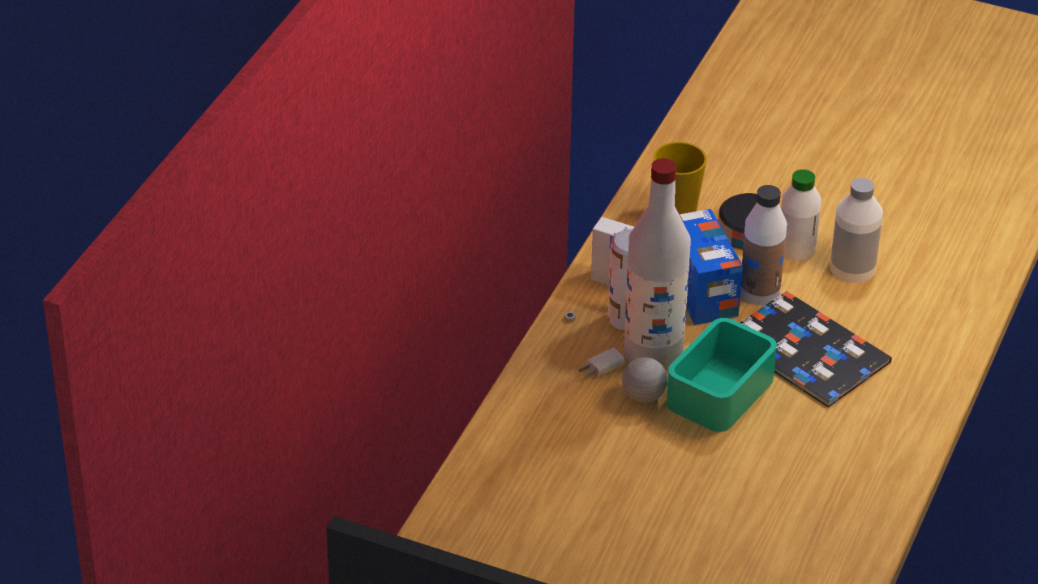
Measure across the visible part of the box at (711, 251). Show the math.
Real size ≈ 14.6 cm
Edge pixels: (709, 209), (716, 319)
Apparent size = √((716 - 709)² + (319 - 209)²) = 110 px
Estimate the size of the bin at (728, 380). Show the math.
Real size ≈ 10.7 cm
Edge pixels: (690, 344), (753, 403)
Apparent size = √((753 - 690)² + (403 - 344)²) = 86 px
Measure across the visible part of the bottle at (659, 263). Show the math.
Real size ≈ 7.5 cm
Edge pixels: (628, 261), (689, 265)
Apparent size = √((689 - 628)² + (265 - 261)²) = 61 px
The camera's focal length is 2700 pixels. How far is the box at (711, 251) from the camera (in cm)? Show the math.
Distance = focal length · real size / apparent size = 2700 · 14.6 / 110 = 358.4 cm
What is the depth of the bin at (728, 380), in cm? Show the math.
Distance = focal length · real size / apparent size = 2700 · 10.7 / 86 = 335.9 cm
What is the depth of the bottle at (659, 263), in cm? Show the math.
Distance = focal length · real size / apparent size = 2700 · 7.5 / 61 = 332.0 cm
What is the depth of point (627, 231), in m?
3.42
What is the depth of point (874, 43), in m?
3.96
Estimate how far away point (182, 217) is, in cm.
318.1
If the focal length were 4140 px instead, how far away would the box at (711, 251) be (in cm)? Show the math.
Distance = focal length · real size / apparent size = 4140 · 14.6 / 110 = 549.5 cm
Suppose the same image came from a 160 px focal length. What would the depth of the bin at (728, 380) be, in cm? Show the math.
Distance = focal length · real size / apparent size = 160 · 10.7 / 86 = 19.9 cm
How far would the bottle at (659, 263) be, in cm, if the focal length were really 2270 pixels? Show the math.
Distance = focal length · real size / apparent size = 2270 · 7.5 / 61 = 279.1 cm
